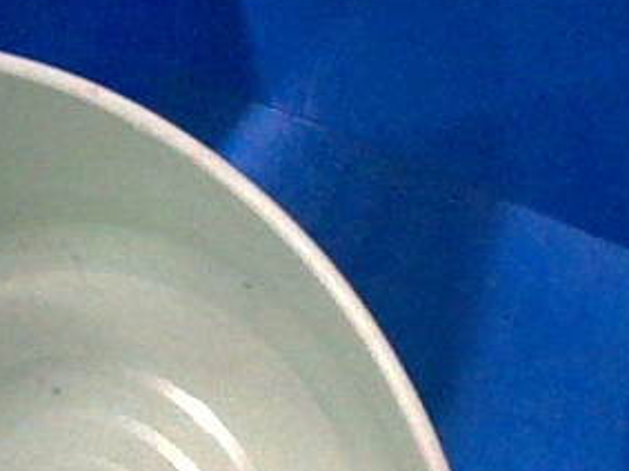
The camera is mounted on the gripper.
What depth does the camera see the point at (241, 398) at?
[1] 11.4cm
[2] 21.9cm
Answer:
1
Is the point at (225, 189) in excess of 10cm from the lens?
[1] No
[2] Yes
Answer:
1
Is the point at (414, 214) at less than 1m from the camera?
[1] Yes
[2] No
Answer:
1
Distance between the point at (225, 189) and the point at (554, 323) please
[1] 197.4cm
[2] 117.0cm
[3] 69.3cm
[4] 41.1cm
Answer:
4
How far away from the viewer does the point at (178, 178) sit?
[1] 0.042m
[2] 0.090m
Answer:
2
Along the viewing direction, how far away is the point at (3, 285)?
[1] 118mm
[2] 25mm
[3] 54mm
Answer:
1
